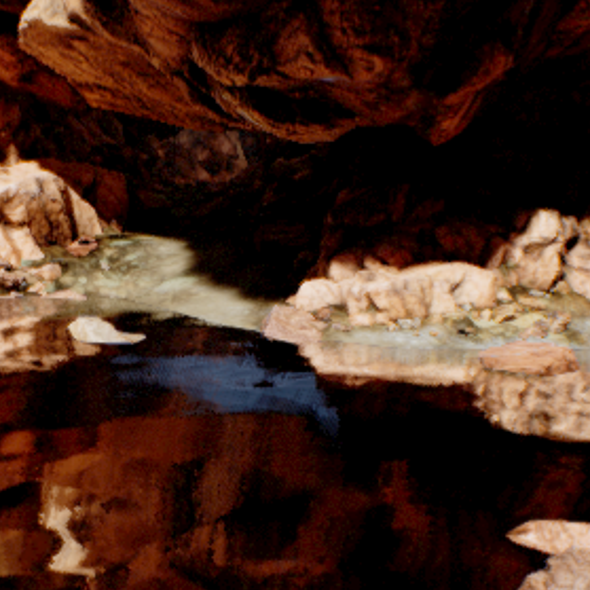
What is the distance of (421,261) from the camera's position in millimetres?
41834

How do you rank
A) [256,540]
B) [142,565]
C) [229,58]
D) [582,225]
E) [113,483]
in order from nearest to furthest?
[142,565], [256,540], [113,483], [229,58], [582,225]

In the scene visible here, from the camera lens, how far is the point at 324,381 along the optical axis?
91.3 feet

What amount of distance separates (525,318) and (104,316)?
23391 mm

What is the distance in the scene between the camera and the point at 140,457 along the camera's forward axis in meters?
18.1

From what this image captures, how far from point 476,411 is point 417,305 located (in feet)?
44.1

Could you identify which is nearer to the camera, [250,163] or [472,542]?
[472,542]

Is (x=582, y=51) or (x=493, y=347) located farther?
(x=582, y=51)

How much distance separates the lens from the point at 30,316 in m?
37.7

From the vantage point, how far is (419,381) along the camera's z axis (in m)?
28.8

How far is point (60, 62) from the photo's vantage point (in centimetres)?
4732

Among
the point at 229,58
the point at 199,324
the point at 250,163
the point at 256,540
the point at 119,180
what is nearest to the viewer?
the point at 256,540

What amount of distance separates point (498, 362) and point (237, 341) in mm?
11983

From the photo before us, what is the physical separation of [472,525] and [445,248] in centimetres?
2749

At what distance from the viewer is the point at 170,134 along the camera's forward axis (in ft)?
249

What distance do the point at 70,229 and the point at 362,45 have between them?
29579mm

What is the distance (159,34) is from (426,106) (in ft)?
47.7

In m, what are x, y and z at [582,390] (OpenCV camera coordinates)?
(11.18, 4.10, 29.49)

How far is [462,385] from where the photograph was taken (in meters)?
28.7

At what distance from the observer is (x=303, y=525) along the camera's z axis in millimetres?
15147

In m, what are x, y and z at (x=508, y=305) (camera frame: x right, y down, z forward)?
(10.99, 0.95, 39.36)

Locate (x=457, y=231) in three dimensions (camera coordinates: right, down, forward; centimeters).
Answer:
(882, -320, 4213)
